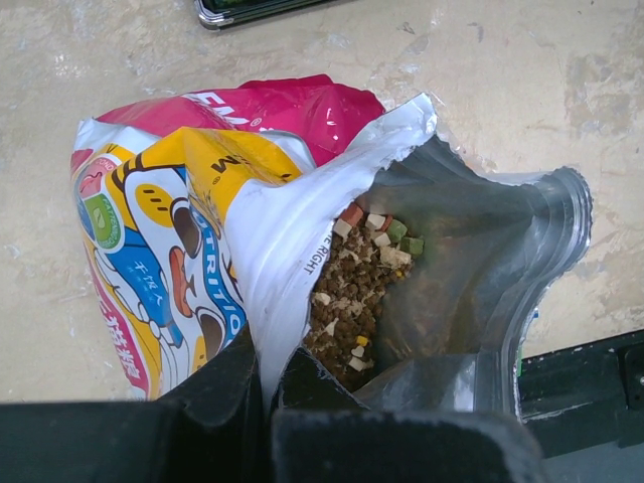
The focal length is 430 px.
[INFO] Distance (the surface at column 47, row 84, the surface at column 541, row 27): 0.463 m
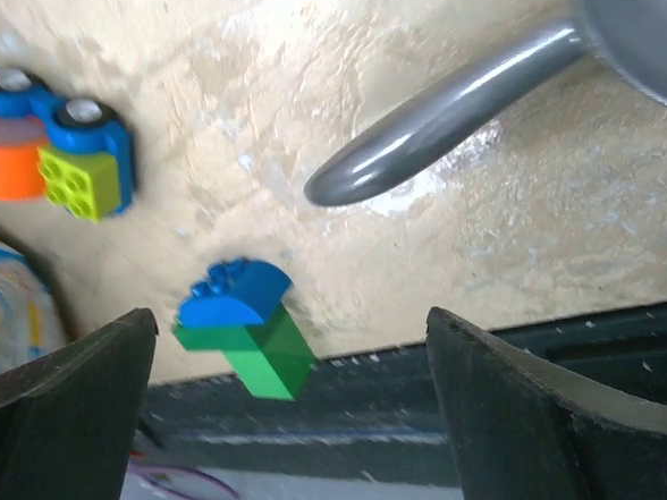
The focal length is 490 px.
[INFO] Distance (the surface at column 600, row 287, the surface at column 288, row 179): 0.134 m
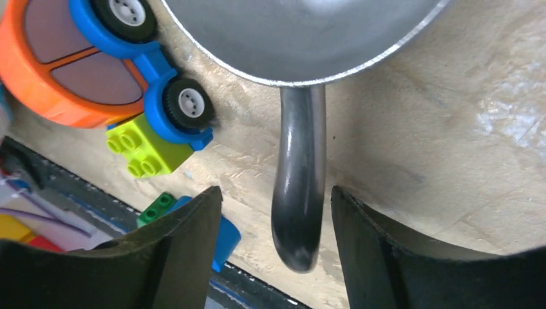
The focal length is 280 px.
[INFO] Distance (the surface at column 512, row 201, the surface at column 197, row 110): 0.145 m
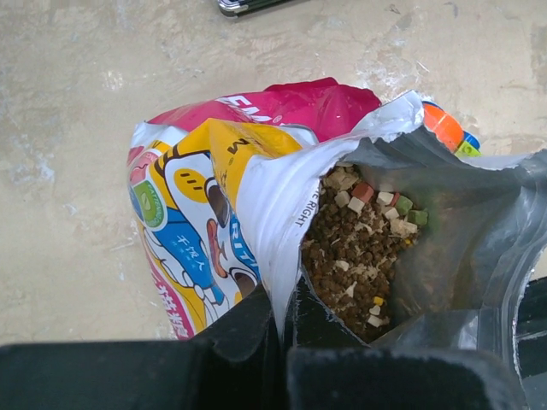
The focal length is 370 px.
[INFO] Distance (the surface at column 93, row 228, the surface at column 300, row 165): 0.357 m
